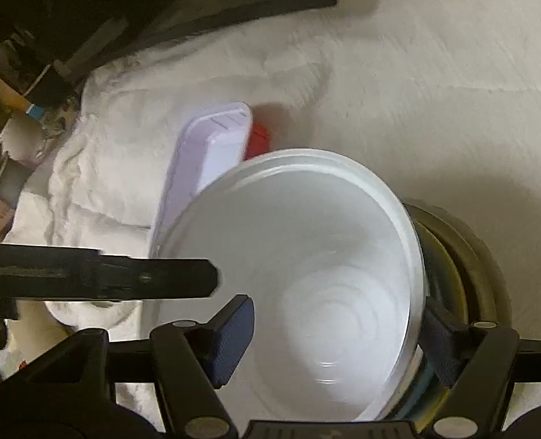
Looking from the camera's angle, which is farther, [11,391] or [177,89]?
[177,89]

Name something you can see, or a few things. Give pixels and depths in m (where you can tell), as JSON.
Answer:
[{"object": "white bowl", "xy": [303, 287]}, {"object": "pink-and-white rectangular tray", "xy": [207, 156], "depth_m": 0.440}]

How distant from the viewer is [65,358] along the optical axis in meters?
0.08

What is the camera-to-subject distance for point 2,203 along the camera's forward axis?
0.80 metres

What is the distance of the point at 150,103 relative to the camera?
0.55 metres

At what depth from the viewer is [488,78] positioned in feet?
1.00

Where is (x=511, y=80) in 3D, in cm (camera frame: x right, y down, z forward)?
(19.6, -11.5, 29.3)

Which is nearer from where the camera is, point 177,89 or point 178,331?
point 178,331

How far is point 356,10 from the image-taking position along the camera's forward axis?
0.36 meters

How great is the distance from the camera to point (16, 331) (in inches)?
20.47

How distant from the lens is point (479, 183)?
0.28 metres

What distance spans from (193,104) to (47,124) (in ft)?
2.41

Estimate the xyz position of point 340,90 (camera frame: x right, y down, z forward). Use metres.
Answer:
(0.063, -0.119, 0.372)

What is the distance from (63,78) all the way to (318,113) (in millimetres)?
737

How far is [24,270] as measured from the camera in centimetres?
13.7

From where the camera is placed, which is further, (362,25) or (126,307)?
(126,307)

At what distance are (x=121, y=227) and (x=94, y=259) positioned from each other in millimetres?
393

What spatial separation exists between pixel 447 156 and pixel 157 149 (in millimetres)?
348
